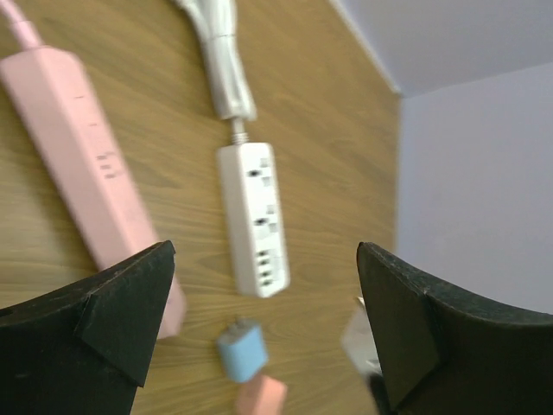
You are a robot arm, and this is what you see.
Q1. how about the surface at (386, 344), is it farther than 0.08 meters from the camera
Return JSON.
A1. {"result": true}

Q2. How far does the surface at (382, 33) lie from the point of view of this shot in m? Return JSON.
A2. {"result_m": 0.65}

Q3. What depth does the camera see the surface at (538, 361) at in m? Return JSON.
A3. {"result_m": 0.05}

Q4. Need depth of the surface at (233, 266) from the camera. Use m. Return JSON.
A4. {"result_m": 0.35}

